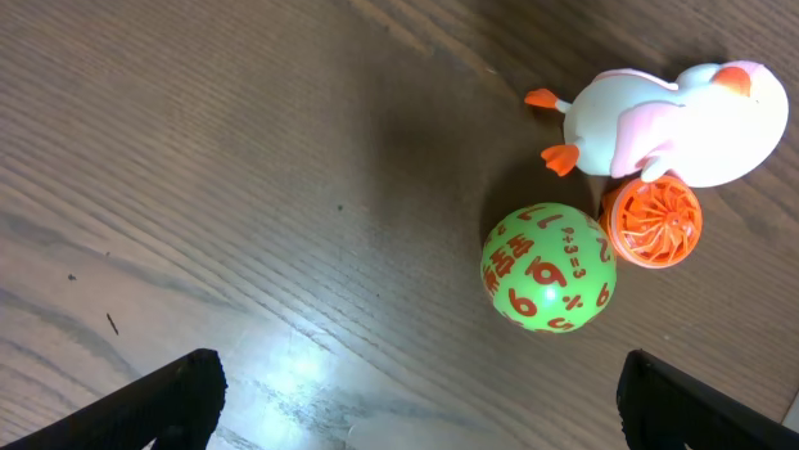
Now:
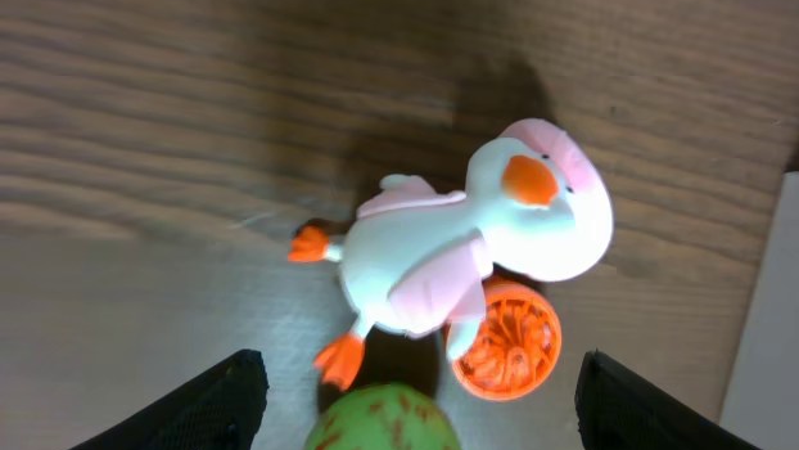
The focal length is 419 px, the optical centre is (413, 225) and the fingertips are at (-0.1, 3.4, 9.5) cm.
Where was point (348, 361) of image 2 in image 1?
[566, 161]
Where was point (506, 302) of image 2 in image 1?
[670, 188]
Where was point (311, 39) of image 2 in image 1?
out of view
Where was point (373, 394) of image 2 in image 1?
[558, 207]
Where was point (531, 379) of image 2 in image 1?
[670, 253]
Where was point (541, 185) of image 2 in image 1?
[745, 84]
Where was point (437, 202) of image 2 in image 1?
[661, 82]
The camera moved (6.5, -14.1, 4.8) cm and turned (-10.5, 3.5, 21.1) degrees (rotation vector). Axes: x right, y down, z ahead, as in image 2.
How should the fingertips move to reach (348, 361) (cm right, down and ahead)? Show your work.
In image 1: (566, 161)
Lens distortion: small
Corrected for the turn = (566, 161) rotated by (10.5, -3.5, -21.1) degrees = (497, 34)
Disparity in y = 34 − 361 = -327 px
Pixels from centre = 34 − 225 = -191 px
Depth = (focal length × move down − pixels from centre × move ahead) / disparity = (419 × (-14.1) − (-191) × 4.8) / (-327) = (-5907.9 − (-916.8)) / (-327) = -4991.1 / (-327) = 15.3 cm
Right of the camera = (x − centre x) × depth / focal length = (348 − 413) × 15.3 / 419 = -2.4 cm
Down from the camera = (y − centre y) × depth / focal length = (361 − 225) × 15.3 / 419 = 5.0 cm
Offset = (right, down, depth) − fingertips = (-2.4, 5.0, 15.3) − (-0.1, 3.4, 9.5) = (-2.3, 1.6, 5.8) cm
Would the fingertips close on that exact spot? no
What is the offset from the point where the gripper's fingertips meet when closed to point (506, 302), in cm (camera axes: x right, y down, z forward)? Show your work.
In image 1: (670, 188)
Lens distortion: small
Corrected for the turn = (670, 188) rotated by (10.5, -3.5, -21.1) degrees = (604, 24)
Disparity in y = 24 − 302 = -278 px
Pixels from centre = 24 − 225 = -201 px
Depth = (focal length × move down − pixels from centre × move ahead) / disparity = (419 × (-14.1) − (-201) × 4.8) / (-278) = (-5907.9 − (-964.8)) / (-278) = -4943.1 / (-278) = 17.8 cm
Right of the camera = (x − centre x) × depth / focal length = (506 − 413) × 17.8 / 419 = 4.0 cm
Down from the camera = (y − centre y) × depth / focal length = (302 − 225) × 17.8 / 419 = 3.3 cm
Offset = (right, down, depth) − fingertips = (4.0, 3.3, 17.8) − (-0.1, 3.4, 9.5) = (4.1, -0.1, 8.3) cm
Would the fingertips close on that exact spot? no
